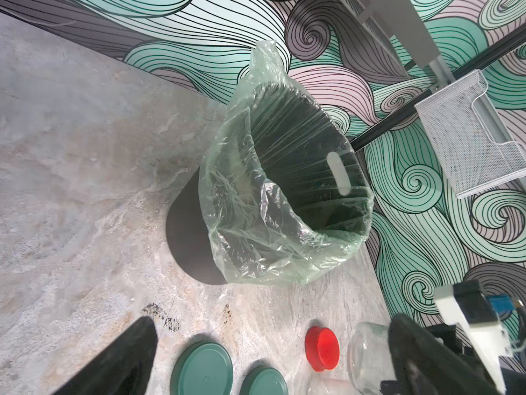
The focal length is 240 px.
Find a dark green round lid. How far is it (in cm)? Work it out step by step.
Pixel: (203, 367)
Edge pixels: (173, 368), (232, 368)
Size in pixels = 232 - 173 = 59 px
Real size ≈ 8.2 cm
Distance from the camera = focal length × real size / size in pixels = 240 × 8.2 / 59 = 33.4 cm
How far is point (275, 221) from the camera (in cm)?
19.8
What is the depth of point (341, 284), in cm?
59.8
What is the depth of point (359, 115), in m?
0.780
